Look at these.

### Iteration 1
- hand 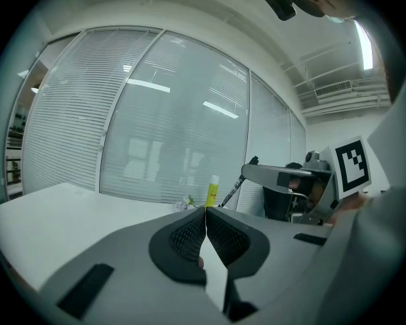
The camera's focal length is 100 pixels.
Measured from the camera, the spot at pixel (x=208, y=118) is 71.9 centimeters away.
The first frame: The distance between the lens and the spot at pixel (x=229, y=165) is 81.0 centimeters.

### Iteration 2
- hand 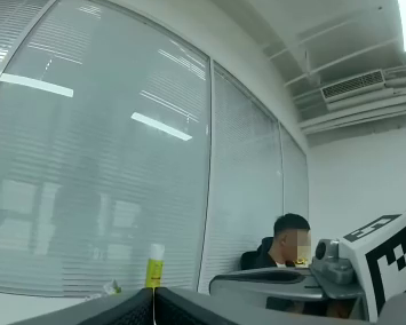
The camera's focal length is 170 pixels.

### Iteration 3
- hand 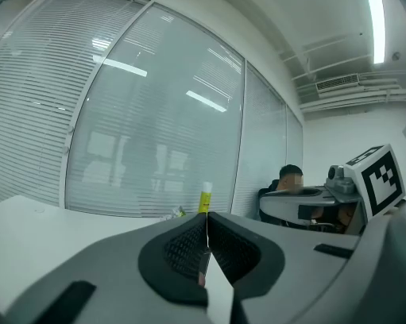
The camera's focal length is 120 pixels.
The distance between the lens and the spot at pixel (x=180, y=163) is 70.6 centimeters.
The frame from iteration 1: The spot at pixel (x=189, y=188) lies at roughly 68.3 centimeters from the camera.
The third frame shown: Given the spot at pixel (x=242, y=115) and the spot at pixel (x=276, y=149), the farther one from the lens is the spot at pixel (x=276, y=149).
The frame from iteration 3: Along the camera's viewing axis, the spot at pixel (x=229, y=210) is 94.5 centimeters out.
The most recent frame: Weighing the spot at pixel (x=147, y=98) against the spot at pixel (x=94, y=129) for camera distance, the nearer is the spot at pixel (x=94, y=129).
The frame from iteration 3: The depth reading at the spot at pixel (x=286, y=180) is 90.4 centimeters.
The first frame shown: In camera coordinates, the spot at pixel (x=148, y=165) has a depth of 57.4 centimeters.
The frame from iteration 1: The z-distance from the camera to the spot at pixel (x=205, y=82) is 69.7 centimeters.
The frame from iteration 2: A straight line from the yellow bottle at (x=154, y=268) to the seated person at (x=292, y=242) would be 76.5 centimeters long.
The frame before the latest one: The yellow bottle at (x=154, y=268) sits 51.6 centimeters from the camera.
